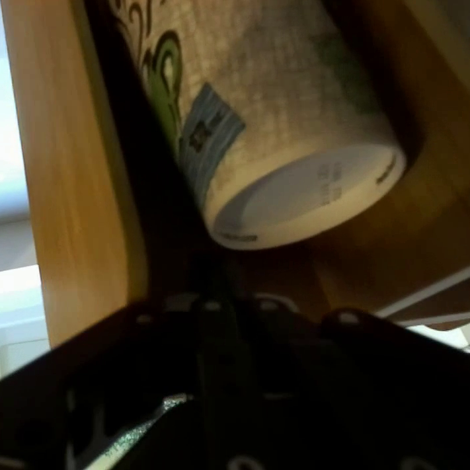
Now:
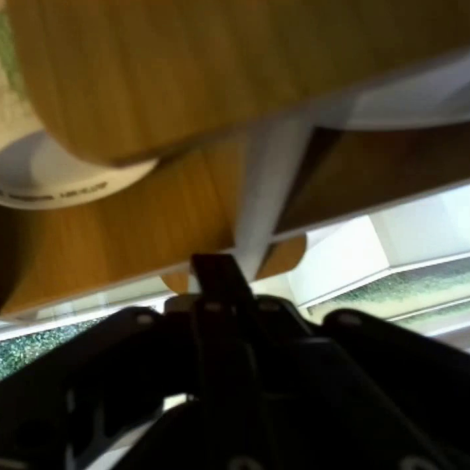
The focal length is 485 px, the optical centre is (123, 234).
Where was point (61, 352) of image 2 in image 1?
on the gripper
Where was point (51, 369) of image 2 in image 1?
on the gripper
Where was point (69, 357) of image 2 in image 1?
on the gripper
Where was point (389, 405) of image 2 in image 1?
on the gripper
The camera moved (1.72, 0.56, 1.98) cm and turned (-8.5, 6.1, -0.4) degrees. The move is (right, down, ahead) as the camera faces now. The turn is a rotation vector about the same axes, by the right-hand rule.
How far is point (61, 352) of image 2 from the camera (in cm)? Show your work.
Match in image 1: it moves with the camera, so can't triangulate
Estimated depth: about 10.6 cm
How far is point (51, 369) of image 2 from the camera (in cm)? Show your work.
Match in image 1: it moves with the camera, so can't triangulate
Estimated depth: about 10.0 cm
